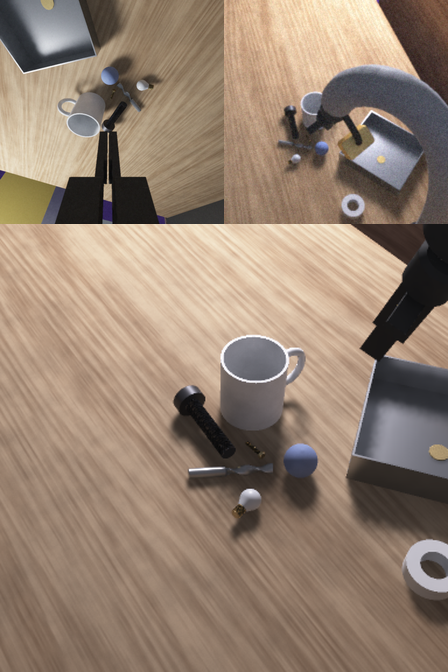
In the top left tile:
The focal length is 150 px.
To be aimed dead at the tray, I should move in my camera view up.
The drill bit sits 0.263 m from the gripper's fingertips.
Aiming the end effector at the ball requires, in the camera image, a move up.
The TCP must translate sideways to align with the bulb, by 0.080 m to the right.
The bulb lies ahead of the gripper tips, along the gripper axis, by 0.226 m.
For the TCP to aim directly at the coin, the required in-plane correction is 0.110 m to the left and 0.144 m up.
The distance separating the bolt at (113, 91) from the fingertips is 0.258 m.
